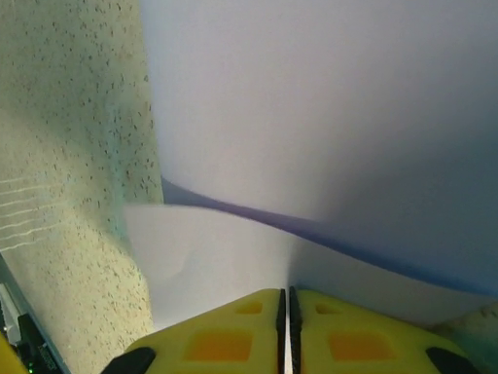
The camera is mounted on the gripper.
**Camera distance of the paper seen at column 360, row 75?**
0.075m

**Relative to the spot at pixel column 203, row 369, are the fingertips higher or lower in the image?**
higher

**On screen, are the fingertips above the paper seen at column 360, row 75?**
no

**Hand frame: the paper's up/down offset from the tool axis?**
up by 0.055m

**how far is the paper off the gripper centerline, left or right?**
right by 0.014m

